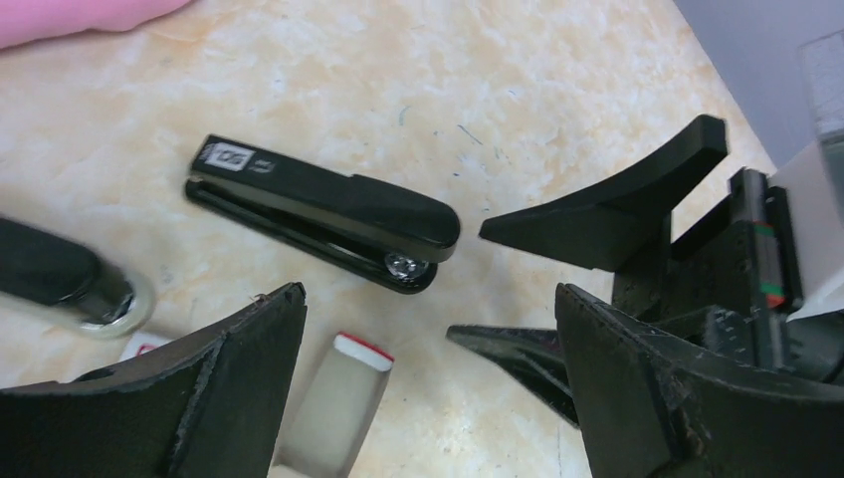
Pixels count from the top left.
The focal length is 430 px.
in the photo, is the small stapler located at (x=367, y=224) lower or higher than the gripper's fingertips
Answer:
higher
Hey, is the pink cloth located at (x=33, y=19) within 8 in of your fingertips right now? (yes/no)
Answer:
no
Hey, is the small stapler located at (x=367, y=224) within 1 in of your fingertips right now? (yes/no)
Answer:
no
